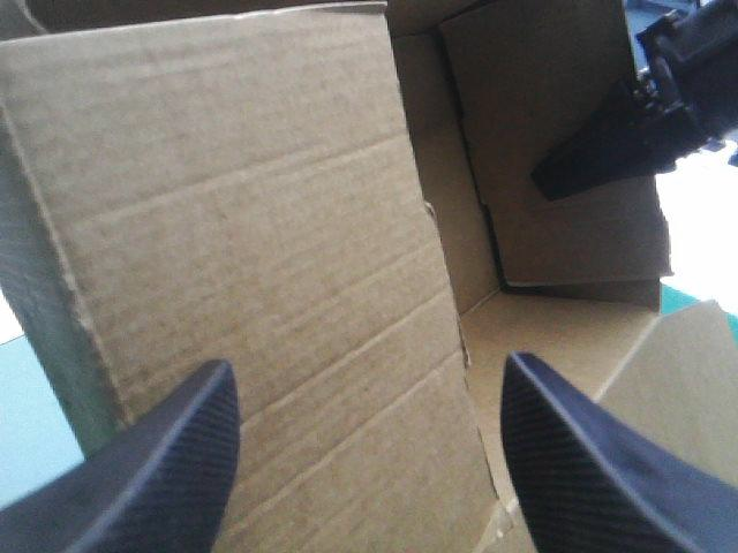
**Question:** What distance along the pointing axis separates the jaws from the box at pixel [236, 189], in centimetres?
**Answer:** Roughly 3 cm

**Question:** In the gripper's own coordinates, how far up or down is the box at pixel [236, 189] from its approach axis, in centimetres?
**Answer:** Up: 4 cm

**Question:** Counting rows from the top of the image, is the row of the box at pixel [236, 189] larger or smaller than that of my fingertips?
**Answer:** Smaller

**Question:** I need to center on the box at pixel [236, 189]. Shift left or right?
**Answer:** Left

